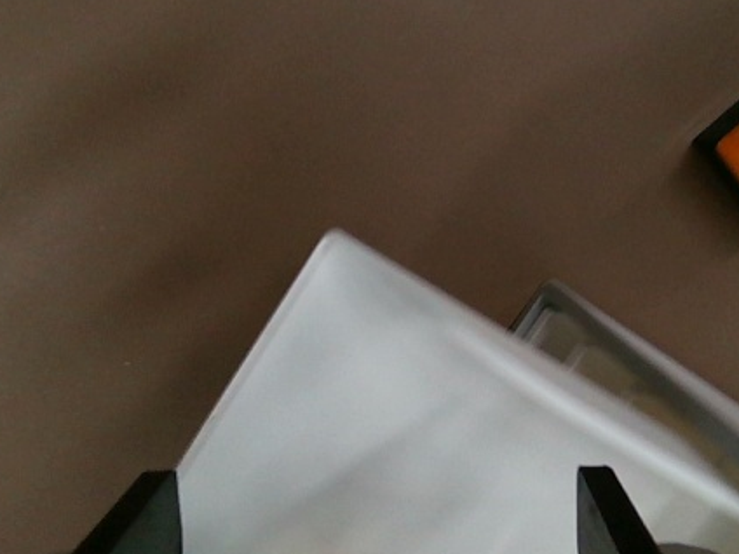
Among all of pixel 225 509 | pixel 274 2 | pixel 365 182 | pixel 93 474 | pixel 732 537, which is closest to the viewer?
pixel 732 537

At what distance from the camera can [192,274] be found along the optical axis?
463 mm

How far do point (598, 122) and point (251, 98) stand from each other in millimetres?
230

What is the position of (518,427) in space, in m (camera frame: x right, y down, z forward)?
(0.055, 0.055, 0.247)

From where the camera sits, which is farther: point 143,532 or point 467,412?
point 467,412

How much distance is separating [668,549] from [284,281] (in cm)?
29.9

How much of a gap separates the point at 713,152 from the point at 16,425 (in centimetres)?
51.6

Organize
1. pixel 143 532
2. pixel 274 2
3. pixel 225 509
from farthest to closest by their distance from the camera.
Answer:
pixel 274 2, pixel 225 509, pixel 143 532

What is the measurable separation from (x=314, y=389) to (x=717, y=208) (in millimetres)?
350

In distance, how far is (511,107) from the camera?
1.430 ft

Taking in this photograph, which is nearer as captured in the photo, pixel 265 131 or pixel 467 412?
pixel 467 412

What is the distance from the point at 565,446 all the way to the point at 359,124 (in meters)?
0.260

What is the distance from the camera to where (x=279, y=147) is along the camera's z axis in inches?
17.31

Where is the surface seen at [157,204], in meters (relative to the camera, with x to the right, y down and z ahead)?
(-0.137, -0.048, 0.449)

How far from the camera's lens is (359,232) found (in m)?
0.457

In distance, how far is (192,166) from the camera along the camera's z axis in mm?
442

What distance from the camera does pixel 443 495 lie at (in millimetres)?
259

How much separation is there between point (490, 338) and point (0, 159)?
1.171ft

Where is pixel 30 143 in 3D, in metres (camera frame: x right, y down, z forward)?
(-0.212, -0.084, 0.436)

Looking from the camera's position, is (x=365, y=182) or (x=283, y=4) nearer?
(x=283, y=4)

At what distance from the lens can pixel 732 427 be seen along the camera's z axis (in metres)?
0.248

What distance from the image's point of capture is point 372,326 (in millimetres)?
240

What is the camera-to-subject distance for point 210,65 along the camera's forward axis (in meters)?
0.424
